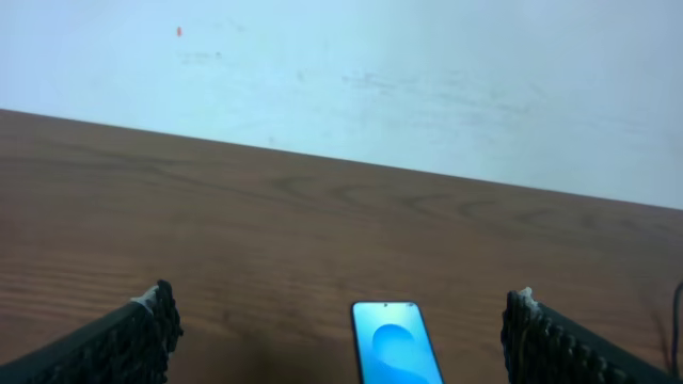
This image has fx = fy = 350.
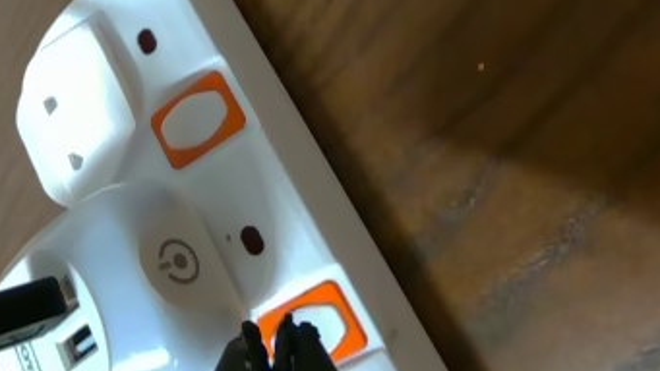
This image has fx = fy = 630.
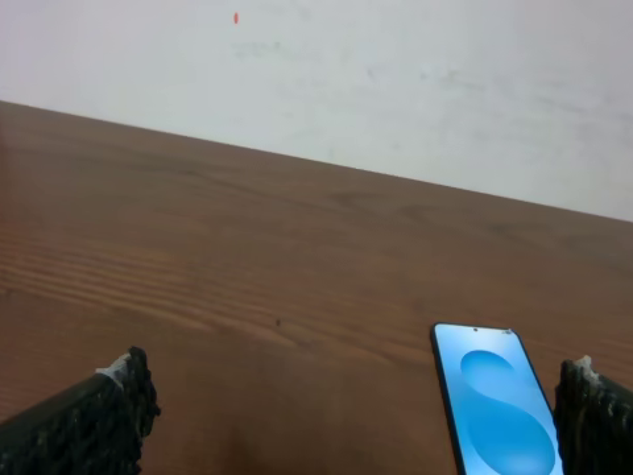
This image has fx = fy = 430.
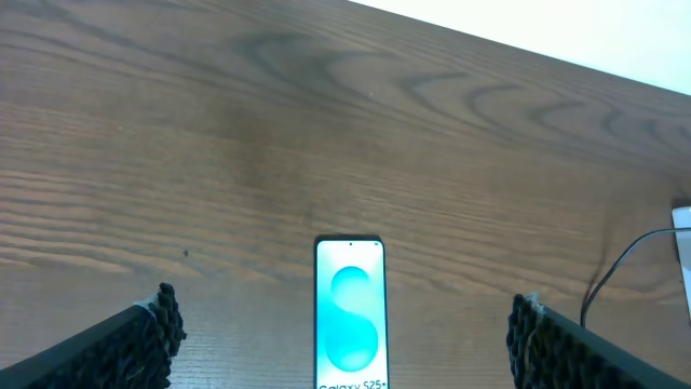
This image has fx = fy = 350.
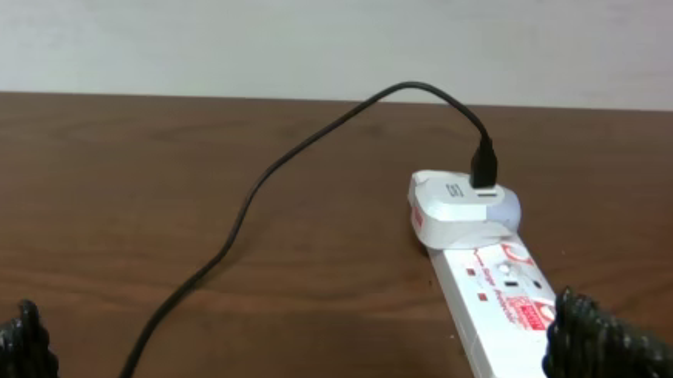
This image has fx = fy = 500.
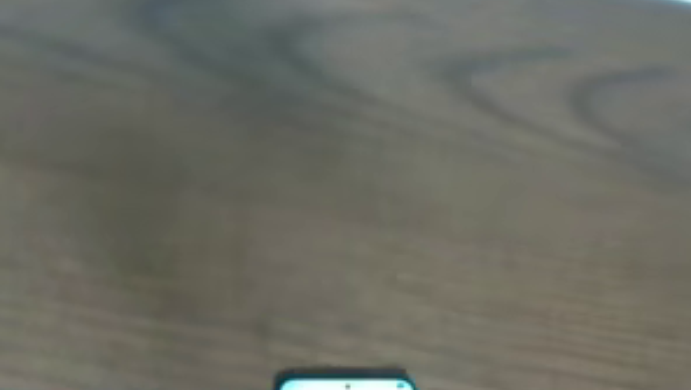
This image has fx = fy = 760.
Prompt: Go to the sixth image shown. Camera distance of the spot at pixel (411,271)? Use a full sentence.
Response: The distance from the camera to the spot at pixel (411,271) comes out to 432 millimeters.

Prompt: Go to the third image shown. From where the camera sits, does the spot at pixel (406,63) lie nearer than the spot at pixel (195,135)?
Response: Yes.

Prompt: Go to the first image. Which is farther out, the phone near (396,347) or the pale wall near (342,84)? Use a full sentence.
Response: Looking at the phone near (396,347) and the pale wall near (342,84), the one further back is the pale wall.

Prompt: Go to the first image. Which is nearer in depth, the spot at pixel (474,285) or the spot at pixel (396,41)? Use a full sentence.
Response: Of the spot at pixel (474,285) and the spot at pixel (396,41), the camera is closer to the spot at pixel (474,285).

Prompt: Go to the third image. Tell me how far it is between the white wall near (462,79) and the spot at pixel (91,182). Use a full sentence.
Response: The spot at pixel (91,182) lies at a distance from the white wall near (462,79) of about 451 millimeters.

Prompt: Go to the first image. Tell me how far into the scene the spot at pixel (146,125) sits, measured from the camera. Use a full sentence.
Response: Measured from the camera, the spot at pixel (146,125) is 565 millimeters away.

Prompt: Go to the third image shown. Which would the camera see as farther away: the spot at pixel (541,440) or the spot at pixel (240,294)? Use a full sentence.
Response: Seen from the camera, of the spot at pixel (541,440) and the spot at pixel (240,294) the further one is the spot at pixel (240,294).

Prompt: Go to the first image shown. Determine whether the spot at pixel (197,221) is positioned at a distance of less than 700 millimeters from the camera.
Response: Yes.

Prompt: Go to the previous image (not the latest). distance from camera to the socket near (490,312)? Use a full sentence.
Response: The range from the camera to the socket near (490,312) is 305 millimeters.

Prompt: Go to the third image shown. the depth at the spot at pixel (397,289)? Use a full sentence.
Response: The distance from the camera to the spot at pixel (397,289) comes out to 390 millimeters.

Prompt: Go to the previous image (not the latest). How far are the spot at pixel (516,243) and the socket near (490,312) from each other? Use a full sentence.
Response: The 3D distance between the spot at pixel (516,243) and the socket near (490,312) comes to 80 millimeters.

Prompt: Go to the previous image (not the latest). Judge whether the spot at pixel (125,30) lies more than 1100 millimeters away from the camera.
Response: No.

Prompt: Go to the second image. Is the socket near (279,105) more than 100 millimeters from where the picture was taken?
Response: Yes.

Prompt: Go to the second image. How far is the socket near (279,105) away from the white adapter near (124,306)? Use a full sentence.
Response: Between the socket near (279,105) and the white adapter near (124,306), the distance is 60 millimeters.

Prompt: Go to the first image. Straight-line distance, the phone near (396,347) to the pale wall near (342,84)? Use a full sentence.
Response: Going straight from the phone near (396,347) to the pale wall near (342,84) covers 380 millimeters.

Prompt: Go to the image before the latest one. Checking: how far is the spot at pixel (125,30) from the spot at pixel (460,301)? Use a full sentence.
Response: Taking depth into account, the spot at pixel (125,30) and the spot at pixel (460,301) are 469 millimeters apart.

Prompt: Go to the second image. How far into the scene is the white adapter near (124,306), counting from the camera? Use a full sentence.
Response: The depth of the white adapter near (124,306) is 115 millimeters.

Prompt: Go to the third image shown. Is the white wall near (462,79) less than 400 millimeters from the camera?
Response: No.

